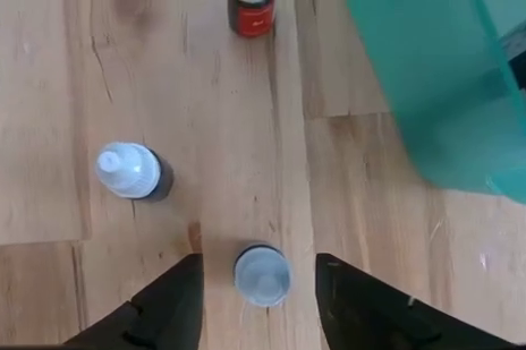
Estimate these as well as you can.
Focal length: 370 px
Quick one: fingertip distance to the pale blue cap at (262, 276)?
0.4 cm
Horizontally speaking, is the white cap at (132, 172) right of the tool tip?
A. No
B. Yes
A.
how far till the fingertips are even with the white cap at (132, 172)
0.8 cm
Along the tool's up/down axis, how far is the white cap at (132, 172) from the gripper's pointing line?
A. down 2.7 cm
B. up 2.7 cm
B.
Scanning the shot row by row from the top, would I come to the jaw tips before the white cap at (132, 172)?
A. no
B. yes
A.
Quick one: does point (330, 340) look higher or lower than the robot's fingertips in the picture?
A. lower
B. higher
A.
